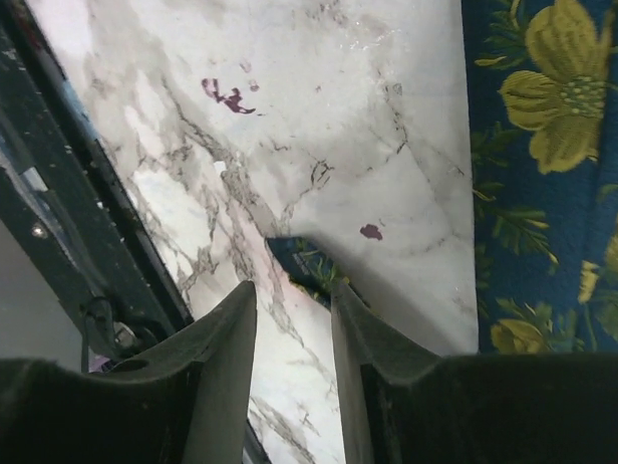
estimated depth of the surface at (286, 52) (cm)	14
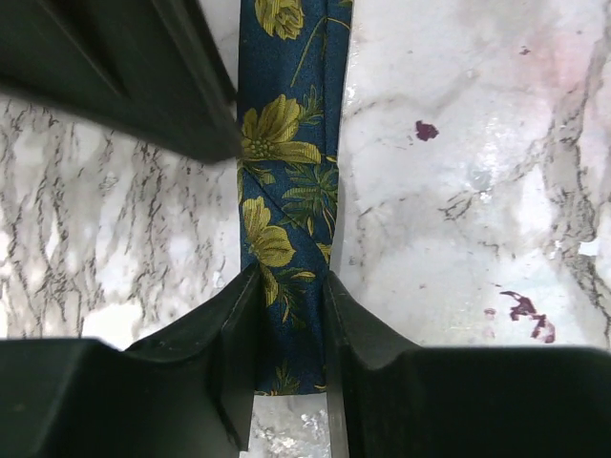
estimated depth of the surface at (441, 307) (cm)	15
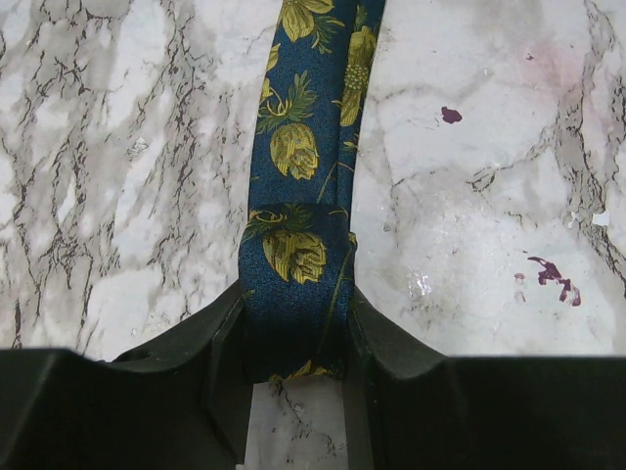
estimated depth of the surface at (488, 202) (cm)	16
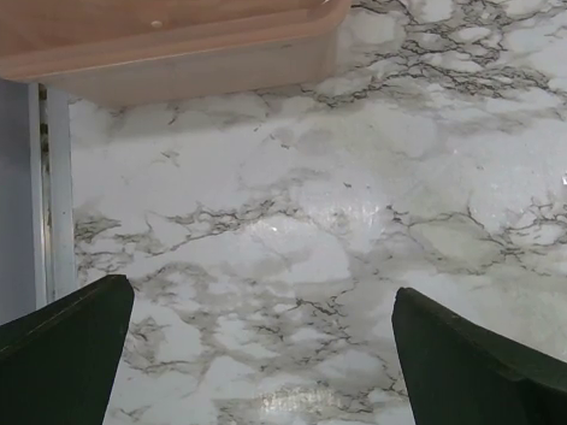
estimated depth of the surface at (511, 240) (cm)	32
